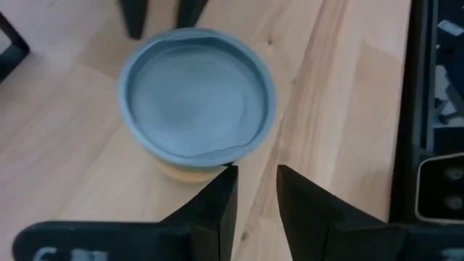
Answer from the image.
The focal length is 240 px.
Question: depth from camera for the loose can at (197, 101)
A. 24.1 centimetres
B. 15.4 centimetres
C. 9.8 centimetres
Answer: C. 9.8 centimetres

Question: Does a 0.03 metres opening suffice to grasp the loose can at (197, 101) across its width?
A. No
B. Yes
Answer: A. No

